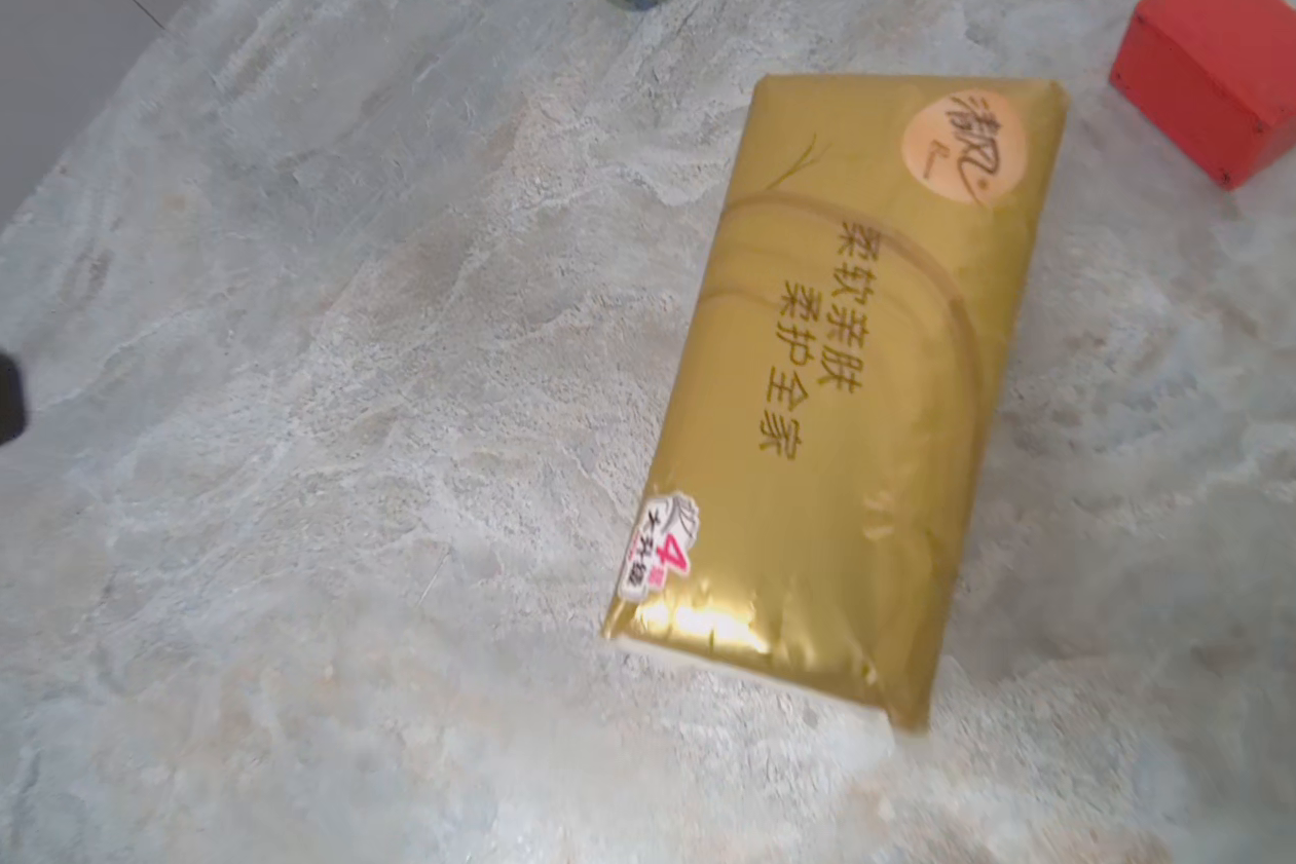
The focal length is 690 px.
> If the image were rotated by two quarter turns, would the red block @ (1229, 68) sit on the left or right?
Left.
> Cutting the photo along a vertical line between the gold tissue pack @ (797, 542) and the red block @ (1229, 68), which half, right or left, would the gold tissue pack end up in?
Left.
